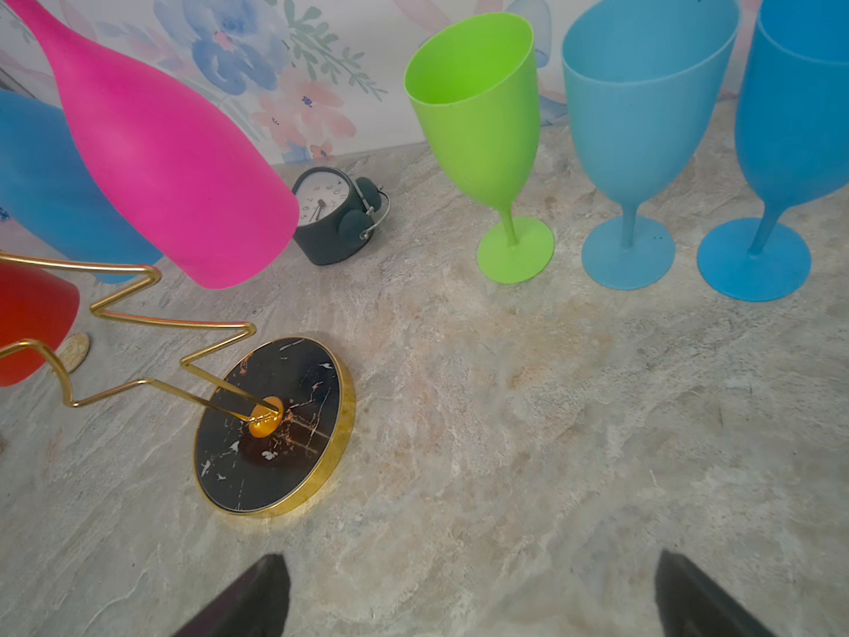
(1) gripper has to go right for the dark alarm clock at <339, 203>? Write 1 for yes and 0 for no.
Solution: 0
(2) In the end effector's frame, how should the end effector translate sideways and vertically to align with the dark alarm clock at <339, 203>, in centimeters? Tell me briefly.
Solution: Go 13.0 centimetres left and 3.3 centimetres up.
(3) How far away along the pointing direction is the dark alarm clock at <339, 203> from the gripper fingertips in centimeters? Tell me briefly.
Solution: I'd say 36.4 centimetres.
